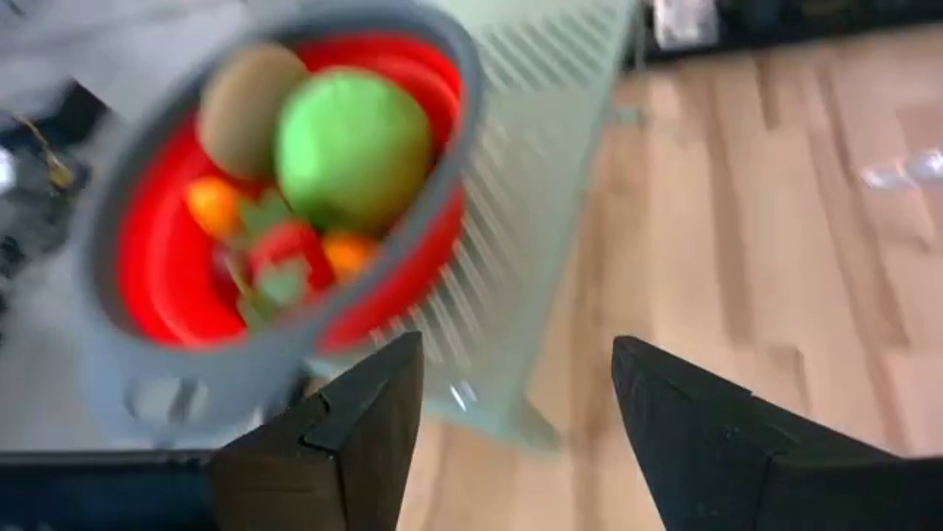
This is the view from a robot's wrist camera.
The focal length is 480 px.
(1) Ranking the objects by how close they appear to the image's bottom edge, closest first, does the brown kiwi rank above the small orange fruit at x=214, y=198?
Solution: No
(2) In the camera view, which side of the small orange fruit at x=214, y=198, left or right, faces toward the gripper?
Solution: Right
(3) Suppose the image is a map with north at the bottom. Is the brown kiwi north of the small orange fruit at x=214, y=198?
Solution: No
